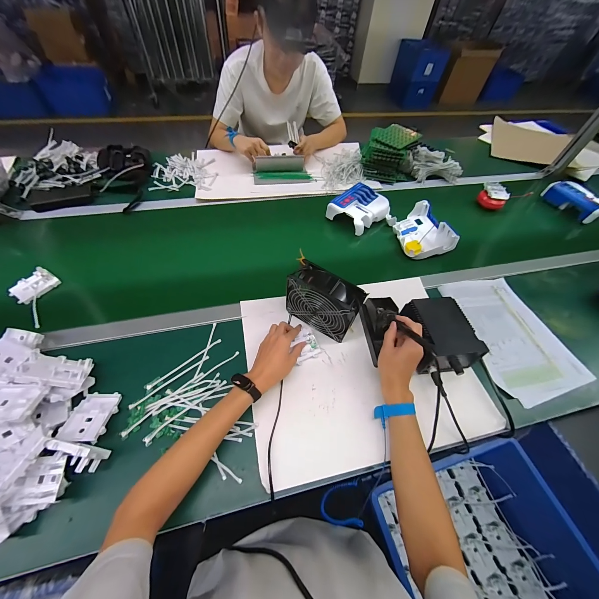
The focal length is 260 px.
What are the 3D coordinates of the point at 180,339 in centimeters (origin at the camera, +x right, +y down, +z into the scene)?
(-25.2, 8.6, 54.5)

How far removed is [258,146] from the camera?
2.862ft

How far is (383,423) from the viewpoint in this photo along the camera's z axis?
47.4 cm

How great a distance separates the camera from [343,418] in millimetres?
491

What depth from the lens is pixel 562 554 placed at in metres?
0.562

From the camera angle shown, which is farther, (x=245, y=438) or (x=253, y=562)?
(x=245, y=438)

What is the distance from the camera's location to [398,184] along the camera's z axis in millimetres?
951

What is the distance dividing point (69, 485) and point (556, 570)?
1011mm

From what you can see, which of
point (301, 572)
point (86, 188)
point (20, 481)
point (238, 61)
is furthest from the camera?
point (238, 61)

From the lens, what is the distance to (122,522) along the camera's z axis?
1.052 feet

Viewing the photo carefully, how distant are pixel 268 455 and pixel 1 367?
1.627 feet

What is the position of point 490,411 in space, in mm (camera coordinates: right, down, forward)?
(378, 222, 509)

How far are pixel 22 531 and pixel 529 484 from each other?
3.179 ft

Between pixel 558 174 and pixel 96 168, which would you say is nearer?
pixel 96 168

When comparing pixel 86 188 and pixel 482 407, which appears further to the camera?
pixel 86 188

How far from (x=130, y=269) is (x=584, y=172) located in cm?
181.0

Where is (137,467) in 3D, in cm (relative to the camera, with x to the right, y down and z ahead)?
(-27.3, 28.3, 43.4)

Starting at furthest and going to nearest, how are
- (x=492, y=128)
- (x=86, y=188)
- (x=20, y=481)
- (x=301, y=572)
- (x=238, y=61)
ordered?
(x=492, y=128) → (x=238, y=61) → (x=86, y=188) → (x=20, y=481) → (x=301, y=572)

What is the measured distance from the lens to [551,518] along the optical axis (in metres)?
0.567

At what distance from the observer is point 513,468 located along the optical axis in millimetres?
635

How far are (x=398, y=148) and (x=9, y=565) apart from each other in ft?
4.191

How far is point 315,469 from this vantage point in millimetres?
449

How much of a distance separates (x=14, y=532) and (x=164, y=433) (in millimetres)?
205
